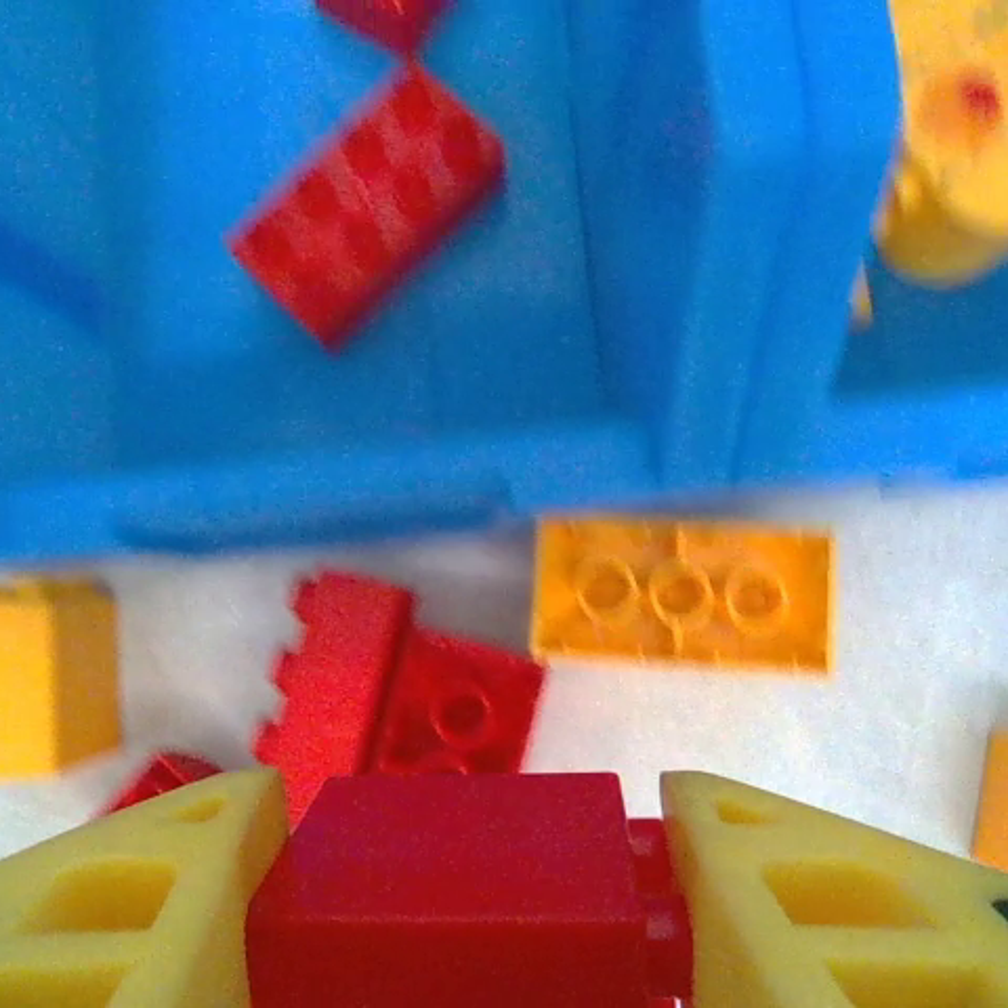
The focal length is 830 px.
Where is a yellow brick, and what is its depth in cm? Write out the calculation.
Pixel: (15, 660)
Opposite edges: (10, 585), (18, 778)
Span in pixels = sqrt((18 - 10)^2 + (778 - 585)^2) = 193 px
Physical span: about 4.1 cm
Depth = focal length * physical span / span in pixels = 830 * 4.1 / 193 = 17.6 cm
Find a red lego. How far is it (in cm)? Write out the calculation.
Pixel: (337, 240)
Opposite edges: (278, 298), (465, 111)
Span in pixels = sqrt((465 - 278)^2 + (298 - 111)^2) = 264 px
Physical span: about 6.3 cm
Depth = focal length * physical span / span in pixels = 830 * 6.3 / 264 = 19.8 cm
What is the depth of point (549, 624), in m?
0.18
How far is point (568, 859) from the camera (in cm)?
7.7
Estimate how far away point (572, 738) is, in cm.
19.8
